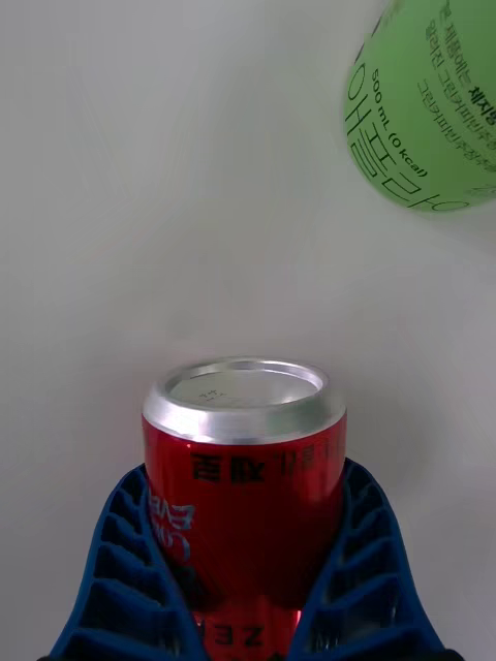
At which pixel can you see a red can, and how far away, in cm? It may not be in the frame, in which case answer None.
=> (242, 464), 9 centimeters
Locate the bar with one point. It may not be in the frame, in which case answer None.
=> None
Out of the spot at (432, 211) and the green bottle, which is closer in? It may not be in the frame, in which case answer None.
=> The green bottle
